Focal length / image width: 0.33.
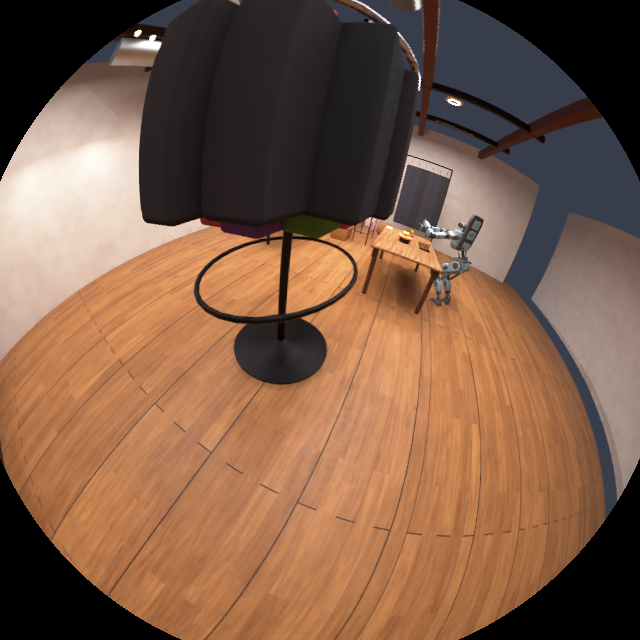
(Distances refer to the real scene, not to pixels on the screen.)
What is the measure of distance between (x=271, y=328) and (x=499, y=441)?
2.68 meters

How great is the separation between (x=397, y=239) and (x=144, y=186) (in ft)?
11.11

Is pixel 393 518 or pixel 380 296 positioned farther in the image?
pixel 380 296

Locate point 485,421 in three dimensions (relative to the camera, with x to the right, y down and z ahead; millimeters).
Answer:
(1699, 1042, 1506)

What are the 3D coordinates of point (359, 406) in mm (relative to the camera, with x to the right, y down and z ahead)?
(321, 703, 1589)

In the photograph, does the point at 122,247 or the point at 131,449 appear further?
the point at 122,247

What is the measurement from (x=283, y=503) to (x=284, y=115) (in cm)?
172.3

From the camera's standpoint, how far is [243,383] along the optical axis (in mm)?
1586

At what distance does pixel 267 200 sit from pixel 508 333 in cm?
463.9

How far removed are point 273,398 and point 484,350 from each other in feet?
9.63

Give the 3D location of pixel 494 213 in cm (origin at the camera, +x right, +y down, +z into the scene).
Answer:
(612.1, -373.6, 488.4)

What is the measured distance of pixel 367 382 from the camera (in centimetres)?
179.3

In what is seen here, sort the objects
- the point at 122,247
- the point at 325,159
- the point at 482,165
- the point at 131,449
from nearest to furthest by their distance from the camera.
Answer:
the point at 325,159 → the point at 131,449 → the point at 122,247 → the point at 482,165

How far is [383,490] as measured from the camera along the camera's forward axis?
3.447ft

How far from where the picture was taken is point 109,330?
1610 millimetres

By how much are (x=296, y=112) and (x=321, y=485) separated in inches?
68.82

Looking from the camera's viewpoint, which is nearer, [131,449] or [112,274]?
[131,449]

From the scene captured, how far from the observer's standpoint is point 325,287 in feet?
9.79

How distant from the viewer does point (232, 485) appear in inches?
37.52

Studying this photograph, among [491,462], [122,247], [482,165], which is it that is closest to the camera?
[491,462]

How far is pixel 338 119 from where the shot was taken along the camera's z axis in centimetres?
43.1

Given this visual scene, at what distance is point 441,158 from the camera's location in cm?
473.4

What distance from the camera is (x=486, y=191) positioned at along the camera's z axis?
181.96 inches
